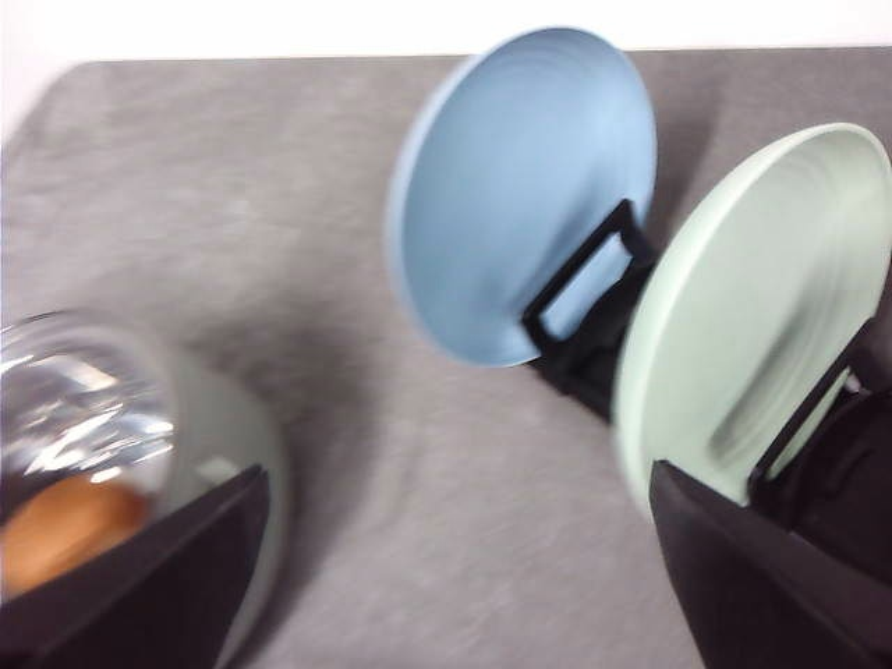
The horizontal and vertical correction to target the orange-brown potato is 239 mm left and 177 mm down.
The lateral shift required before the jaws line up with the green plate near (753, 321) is 152 mm right.
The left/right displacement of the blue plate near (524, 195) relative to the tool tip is 42 mm right.
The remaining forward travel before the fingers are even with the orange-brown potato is 208 mm.
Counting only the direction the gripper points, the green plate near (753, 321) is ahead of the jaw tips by 201 mm.
